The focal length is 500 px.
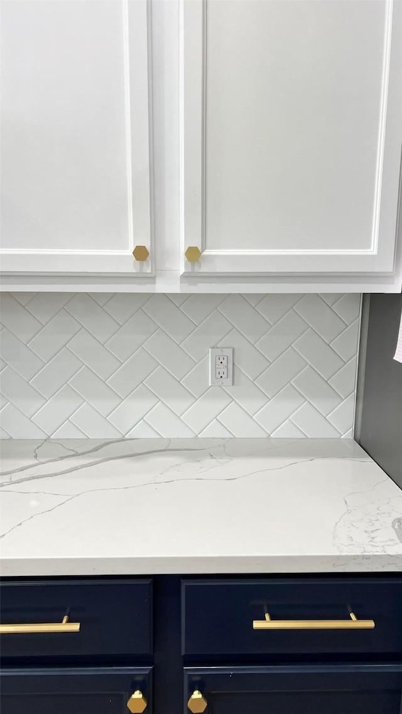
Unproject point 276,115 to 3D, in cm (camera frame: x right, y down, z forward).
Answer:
(16, -52, 107)

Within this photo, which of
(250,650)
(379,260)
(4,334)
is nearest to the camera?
(250,650)

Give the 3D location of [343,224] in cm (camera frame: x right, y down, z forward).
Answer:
(32, -30, 112)

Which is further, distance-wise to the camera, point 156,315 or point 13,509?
point 156,315

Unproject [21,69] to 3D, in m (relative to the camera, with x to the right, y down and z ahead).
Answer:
(-0.37, -0.60, 1.04)

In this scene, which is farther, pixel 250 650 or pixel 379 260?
pixel 379 260

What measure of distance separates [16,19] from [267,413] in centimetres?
114

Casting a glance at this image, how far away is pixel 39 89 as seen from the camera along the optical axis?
1050 millimetres

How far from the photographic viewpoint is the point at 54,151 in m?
1.07

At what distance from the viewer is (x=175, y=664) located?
3.19 feet

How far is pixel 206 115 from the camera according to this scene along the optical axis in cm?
106

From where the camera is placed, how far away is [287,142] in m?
1.08

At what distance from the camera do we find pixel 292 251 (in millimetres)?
1119

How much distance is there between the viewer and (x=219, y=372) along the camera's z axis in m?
1.47

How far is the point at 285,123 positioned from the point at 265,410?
0.78 metres

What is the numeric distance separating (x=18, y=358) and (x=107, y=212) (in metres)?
0.59

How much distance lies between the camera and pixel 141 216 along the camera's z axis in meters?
1.09

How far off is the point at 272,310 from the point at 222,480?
521 millimetres

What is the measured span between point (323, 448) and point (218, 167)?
32.5 inches

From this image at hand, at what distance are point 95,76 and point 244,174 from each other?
1.21ft

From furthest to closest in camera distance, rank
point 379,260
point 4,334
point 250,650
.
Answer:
1. point 4,334
2. point 379,260
3. point 250,650

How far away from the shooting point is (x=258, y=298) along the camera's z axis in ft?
4.74

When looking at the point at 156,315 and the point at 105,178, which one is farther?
the point at 156,315
